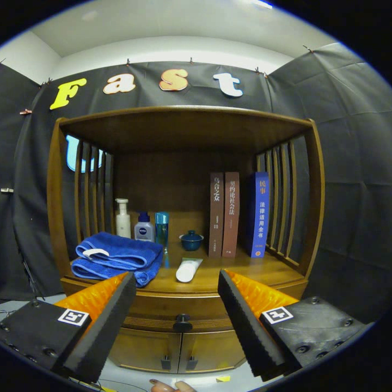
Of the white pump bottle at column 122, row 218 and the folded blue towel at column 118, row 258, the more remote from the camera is the white pump bottle.
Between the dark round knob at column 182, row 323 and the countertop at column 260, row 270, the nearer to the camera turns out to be the dark round knob.
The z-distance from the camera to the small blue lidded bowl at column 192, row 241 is 509 millimeters.
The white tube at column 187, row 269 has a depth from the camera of 330 millimeters.
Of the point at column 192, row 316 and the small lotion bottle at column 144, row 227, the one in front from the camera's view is the point at column 192, row 316.
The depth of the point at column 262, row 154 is 618 millimeters.
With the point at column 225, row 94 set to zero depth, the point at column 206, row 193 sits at -442 millimeters.
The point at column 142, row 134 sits 406 millimeters from the camera.
